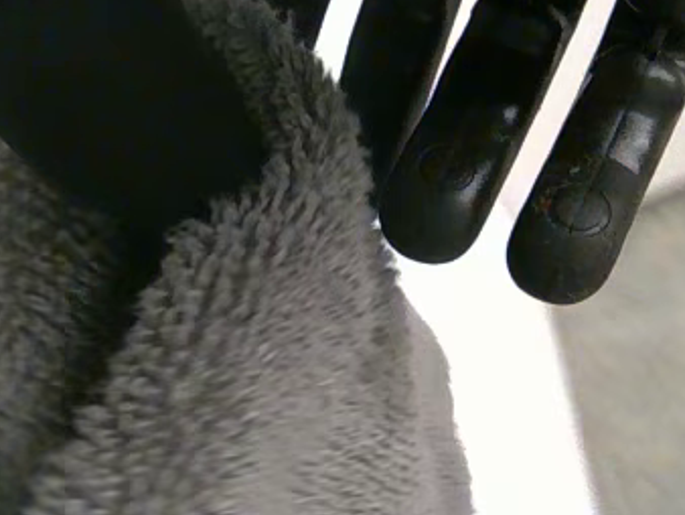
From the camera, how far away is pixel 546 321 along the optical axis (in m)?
0.80

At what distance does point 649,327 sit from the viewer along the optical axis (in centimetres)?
77.2

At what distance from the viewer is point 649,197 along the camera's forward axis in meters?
0.85

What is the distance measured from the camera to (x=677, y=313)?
765 millimetres

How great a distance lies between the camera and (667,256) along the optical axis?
807mm

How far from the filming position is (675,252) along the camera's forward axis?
80.5cm
